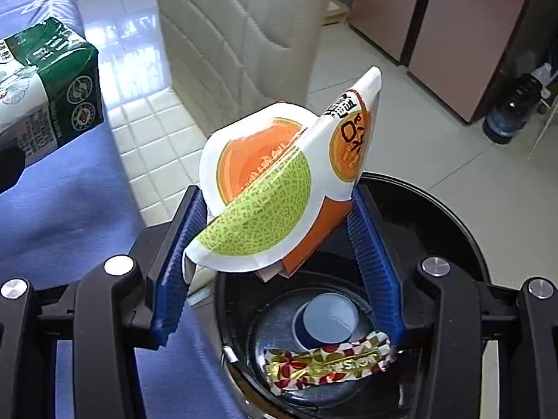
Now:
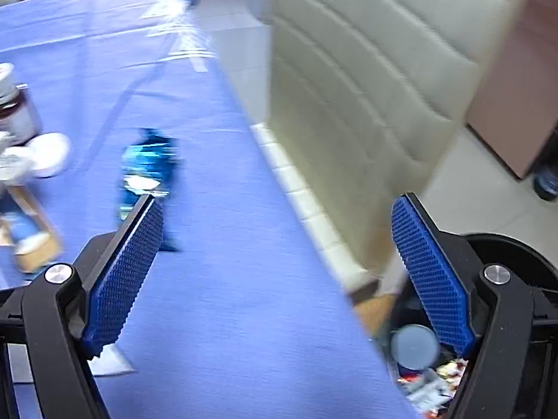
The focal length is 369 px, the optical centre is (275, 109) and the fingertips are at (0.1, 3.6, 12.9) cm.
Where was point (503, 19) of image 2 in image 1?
out of view
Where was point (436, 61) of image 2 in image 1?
out of view
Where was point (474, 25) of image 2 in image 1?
out of view
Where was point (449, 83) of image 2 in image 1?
[278, 8]
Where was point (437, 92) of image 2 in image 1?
[269, 20]
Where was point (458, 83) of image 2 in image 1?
[284, 6]
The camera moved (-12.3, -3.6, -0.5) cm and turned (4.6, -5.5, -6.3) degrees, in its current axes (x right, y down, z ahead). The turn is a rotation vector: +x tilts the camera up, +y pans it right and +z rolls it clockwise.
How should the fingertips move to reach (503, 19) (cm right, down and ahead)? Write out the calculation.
Same point in image 1: out of view, so can't triangulate
Depth by eye ≈ 27.1 cm
Right of the camera ≈ 19.9 cm
Down from the camera ≈ -7.9 cm
Offset = (right, down, depth) - fingertips = (19.9, -7.9, 27.1) - (0.1, 3.6, 12.9) = (19.8, -11.5, 14.2) cm
Would closing now pinch that exact spot? no
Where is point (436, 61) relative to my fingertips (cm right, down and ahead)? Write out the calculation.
Same point in image 1: out of view, so can't triangulate
Depth by eye ≈ 33.4 cm
Right of the camera ≈ 15.7 cm
Down from the camera ≈ -4.7 cm
Offset = (right, down, depth) - fingertips = (15.7, -4.7, 33.4) - (0.1, 3.6, 12.9) = (15.6, -8.3, 20.5) cm
Would closing now pinch that exact spot? no
